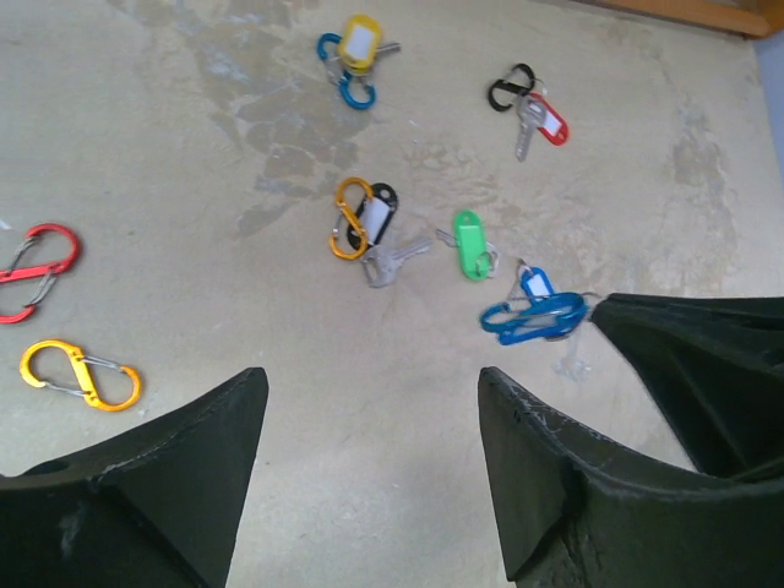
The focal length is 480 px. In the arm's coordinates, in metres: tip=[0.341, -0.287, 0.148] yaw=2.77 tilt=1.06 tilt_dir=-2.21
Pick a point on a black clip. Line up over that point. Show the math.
Black clip: at (502, 85)
Going straight down, the gripper lands at: (281, 378)
Offset right in the image: about 0.151 m
Offset up in the image: about 0.215 m
Image right, in the arm's axes = (cos(yaw), sin(yaw)) = (cos(2.77), sin(2.77)) = (-0.932, 0.363)
Image up, in the arm's axes = (-sin(yaw), cos(yaw)) = (-0.363, -0.932)
Move = offset right * image right + offset up * image up = 0.151 * (-0.932, 0.363) + 0.215 * (-0.363, -0.932) = (-0.219, -0.146) m
Target = tip + move = (0.341, -0.287) + (-0.219, -0.146) = (0.122, -0.433) m
Length of the move = sqrt((-0.219)^2 + (-0.146)^2) = 0.263 m
Lined up already (within 0.02 m)? 0.263 >= 0.02, so no
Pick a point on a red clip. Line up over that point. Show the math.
Red clip: at (47, 270)
Going straight down, the gripper lands at: (281, 378)
Offset right in the image: about -0.113 m
Offset up in the image: about 0.049 m
Image right, in the arm's axes = (cos(yaw), sin(yaw)) = (cos(2.77), sin(2.77)) = (-0.932, 0.363)
Image up, in the arm's axes = (-sin(yaw), cos(yaw)) = (-0.363, -0.932)
Move = offset right * image right + offset up * image up = -0.113 * (-0.932, 0.363) + 0.049 * (-0.363, -0.932) = (0.088, -0.087) m
Target = tip + move = (0.341, -0.287) + (0.088, -0.087) = (0.429, -0.374) m
Length of the move = sqrt(0.088^2 + (-0.087)^2) = 0.124 m
Lined up already (within 0.02 m)? 0.124 >= 0.02, so no
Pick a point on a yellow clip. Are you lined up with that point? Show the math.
Yellow clip: at (80, 360)
Going straight down, the gripper lands at: (281, 378)
Offset right in the image: about -0.096 m
Offset up in the image: about 0.008 m
Image right, in the arm's axes = (cos(yaw), sin(yaw)) = (cos(2.77), sin(2.77)) = (-0.932, 0.363)
Image up, in the arm's axes = (-sin(yaw), cos(yaw)) = (-0.363, -0.932)
Move = offset right * image right + offset up * image up = -0.096 * (-0.932, 0.363) + 0.008 * (-0.363, -0.932) = (0.087, -0.042) m
Target = tip + move = (0.341, -0.287) + (0.087, -0.042) = (0.428, -0.329) m
Length of the move = sqrt(0.087^2 + (-0.042)^2) = 0.097 m
Lined up (within 0.02 m)? 0.097 >= 0.02, so no
